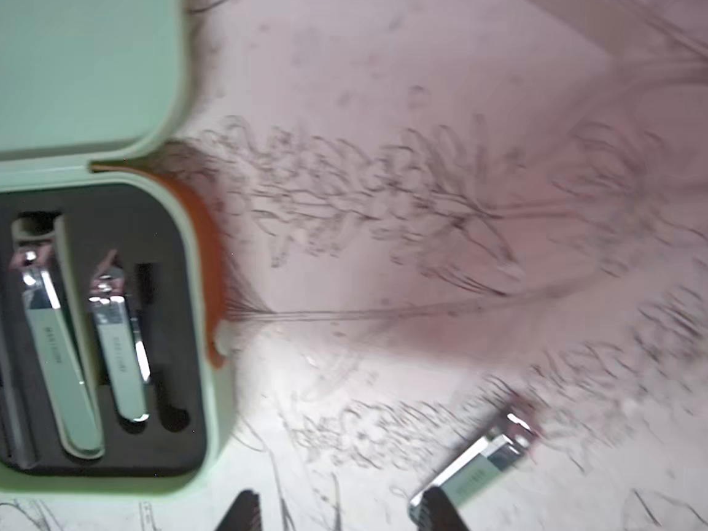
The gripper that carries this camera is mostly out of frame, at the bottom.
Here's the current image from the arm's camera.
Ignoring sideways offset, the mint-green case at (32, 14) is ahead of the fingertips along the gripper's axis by 102 millimetres.
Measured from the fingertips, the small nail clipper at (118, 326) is 98 millimetres away.
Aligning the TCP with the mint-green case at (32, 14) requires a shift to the left.
